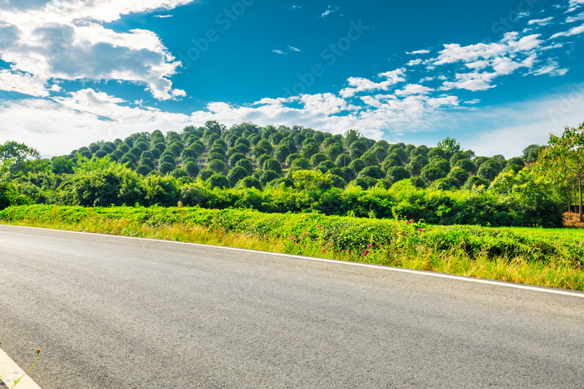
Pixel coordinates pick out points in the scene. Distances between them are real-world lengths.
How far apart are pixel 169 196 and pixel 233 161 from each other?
99.6 ft

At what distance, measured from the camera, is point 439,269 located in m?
6.30

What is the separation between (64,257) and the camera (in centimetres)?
738

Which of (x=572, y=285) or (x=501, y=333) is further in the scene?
(x=572, y=285)

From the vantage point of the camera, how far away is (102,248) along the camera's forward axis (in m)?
8.56

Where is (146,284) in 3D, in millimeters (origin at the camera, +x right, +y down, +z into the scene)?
(-2111, 1312, 5347)

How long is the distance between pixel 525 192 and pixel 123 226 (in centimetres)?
2422

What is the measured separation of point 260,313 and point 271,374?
1350 mm

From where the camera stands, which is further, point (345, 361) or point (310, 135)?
point (310, 135)

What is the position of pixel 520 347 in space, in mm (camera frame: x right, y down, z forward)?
(1986, 1341, 3487)

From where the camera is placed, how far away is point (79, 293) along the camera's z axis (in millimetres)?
4917

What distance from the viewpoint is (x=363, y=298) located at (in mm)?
4782

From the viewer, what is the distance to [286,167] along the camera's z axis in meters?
52.5

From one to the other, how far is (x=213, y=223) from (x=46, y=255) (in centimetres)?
428

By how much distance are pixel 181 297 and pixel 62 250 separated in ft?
17.1

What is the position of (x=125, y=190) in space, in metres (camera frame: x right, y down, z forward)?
(-8.86, -0.21, 19.53)

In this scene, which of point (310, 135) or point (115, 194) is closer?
point (115, 194)

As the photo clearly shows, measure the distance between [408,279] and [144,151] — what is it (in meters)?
57.4

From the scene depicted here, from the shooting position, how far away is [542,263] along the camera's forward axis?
6.12 m

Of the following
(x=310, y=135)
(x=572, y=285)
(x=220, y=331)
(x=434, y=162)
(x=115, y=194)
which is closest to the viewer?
(x=220, y=331)

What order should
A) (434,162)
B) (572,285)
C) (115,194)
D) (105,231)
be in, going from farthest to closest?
(434,162), (115,194), (105,231), (572,285)

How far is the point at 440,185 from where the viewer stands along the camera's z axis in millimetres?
36369

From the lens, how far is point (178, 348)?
3.30 m
